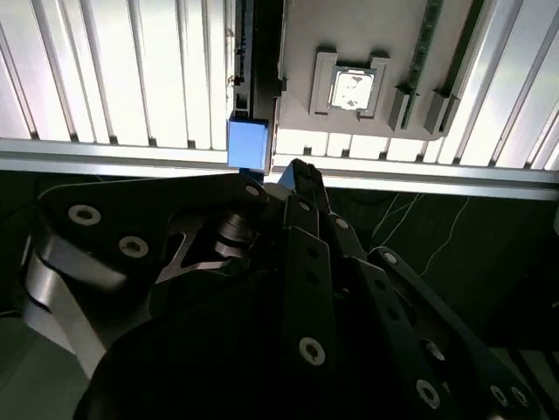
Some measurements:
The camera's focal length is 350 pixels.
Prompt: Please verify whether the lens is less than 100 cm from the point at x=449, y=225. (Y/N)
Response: N

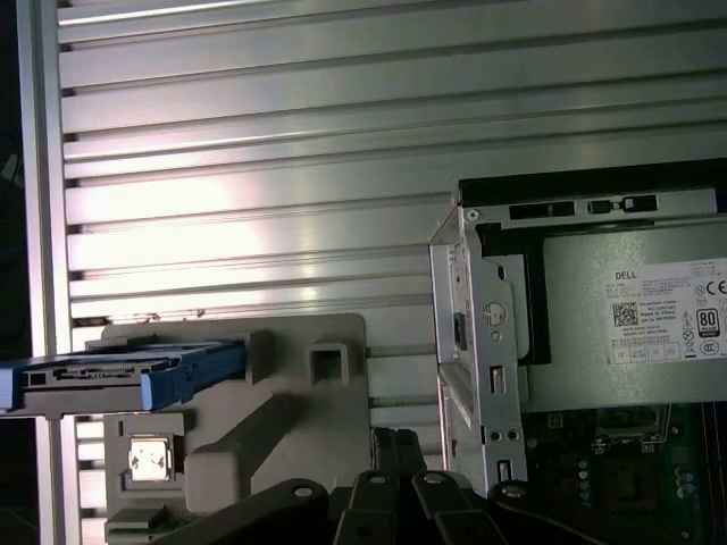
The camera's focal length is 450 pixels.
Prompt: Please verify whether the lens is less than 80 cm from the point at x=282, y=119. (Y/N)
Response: Y

